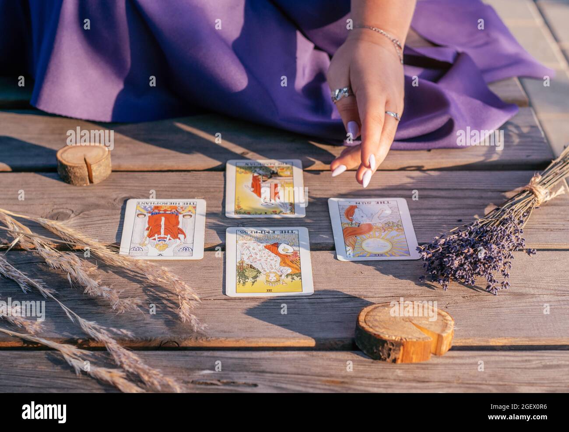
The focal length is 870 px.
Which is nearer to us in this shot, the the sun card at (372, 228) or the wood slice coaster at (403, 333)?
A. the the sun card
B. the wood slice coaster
B
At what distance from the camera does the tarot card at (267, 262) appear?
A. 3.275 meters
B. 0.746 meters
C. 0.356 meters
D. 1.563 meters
B
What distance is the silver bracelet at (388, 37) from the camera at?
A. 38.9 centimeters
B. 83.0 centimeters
B
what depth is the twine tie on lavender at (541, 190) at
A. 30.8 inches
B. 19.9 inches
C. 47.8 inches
A
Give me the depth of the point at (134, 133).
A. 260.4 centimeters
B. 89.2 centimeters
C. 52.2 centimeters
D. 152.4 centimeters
B
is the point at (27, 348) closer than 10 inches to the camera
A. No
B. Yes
A
